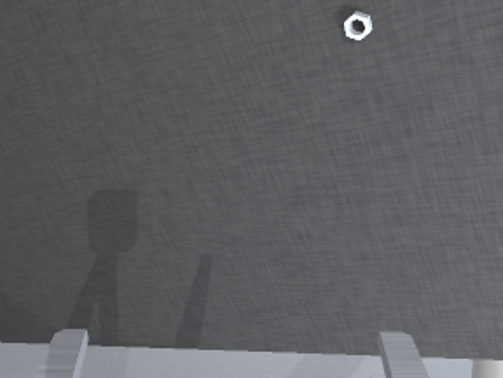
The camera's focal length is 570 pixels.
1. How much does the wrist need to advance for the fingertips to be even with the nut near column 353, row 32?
roughly 26.6 cm
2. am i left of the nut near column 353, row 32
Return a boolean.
true
